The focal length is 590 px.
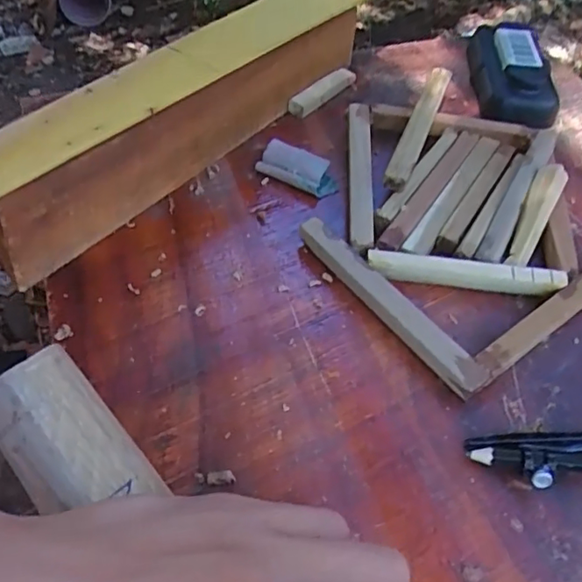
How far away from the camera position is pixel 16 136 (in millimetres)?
268

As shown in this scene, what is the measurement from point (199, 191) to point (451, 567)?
235 millimetres

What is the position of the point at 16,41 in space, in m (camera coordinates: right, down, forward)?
(-1.054, -0.957, 2.275)

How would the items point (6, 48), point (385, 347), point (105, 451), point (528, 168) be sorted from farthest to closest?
1. point (6, 48)
2. point (528, 168)
3. point (385, 347)
4. point (105, 451)

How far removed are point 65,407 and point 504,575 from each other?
0.586ft

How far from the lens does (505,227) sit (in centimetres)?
32.5

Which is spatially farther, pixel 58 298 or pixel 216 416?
pixel 58 298

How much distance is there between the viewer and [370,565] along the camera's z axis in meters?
0.176

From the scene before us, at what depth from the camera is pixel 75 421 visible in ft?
0.751

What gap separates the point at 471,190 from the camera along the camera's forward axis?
35.0 centimetres

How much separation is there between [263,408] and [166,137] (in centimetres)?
15.6

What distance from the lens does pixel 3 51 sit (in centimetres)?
226.2

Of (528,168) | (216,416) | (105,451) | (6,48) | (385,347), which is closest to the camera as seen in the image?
(105,451)

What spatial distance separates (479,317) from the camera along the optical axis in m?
0.298

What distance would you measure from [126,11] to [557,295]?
2.666 meters

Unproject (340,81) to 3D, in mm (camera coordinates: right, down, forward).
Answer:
(36, -153, 432)

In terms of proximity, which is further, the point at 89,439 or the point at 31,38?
the point at 31,38

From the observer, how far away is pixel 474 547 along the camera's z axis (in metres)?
0.225

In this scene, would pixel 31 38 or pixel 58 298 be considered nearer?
pixel 58 298

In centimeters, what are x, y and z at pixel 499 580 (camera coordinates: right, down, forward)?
(7.7, 10.7, 21.9)

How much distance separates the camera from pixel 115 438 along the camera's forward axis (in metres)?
0.224

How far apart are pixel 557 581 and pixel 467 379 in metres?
0.083

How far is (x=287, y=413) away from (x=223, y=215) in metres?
0.130
